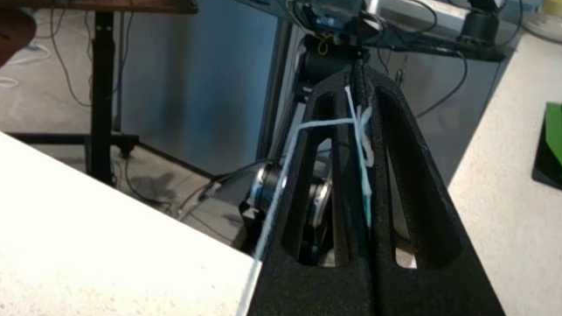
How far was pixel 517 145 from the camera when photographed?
0.879 meters

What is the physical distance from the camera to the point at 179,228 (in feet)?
1.978

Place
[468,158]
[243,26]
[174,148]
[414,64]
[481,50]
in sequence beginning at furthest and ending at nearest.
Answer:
[174,148]
[243,26]
[414,64]
[481,50]
[468,158]

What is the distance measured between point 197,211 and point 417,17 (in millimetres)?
918

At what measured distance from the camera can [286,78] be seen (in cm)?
174.1

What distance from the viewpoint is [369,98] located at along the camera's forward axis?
11.0 centimetres

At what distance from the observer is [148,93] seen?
1.974 meters

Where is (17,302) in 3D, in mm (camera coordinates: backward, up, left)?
(-497, -121, 223)

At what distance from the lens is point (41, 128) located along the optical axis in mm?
2126

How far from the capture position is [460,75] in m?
1.423

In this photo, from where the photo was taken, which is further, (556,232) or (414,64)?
(414,64)

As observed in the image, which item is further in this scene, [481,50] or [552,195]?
[481,50]

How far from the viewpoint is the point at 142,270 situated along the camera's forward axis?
547mm

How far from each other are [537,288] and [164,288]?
39.4 cm

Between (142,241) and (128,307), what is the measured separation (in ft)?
0.280

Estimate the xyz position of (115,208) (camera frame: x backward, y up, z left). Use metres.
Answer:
(-0.614, -0.052, 0.175)

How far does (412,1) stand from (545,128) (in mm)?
572

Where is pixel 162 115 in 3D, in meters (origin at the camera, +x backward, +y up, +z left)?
(-1.982, 0.153, 0.414)

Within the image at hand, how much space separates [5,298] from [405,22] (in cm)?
106.6

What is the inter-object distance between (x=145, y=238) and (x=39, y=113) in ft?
5.973

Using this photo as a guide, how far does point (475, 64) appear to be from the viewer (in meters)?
1.385

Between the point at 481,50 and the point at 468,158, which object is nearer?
the point at 468,158

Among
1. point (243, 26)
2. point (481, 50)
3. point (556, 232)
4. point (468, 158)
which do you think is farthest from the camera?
point (243, 26)
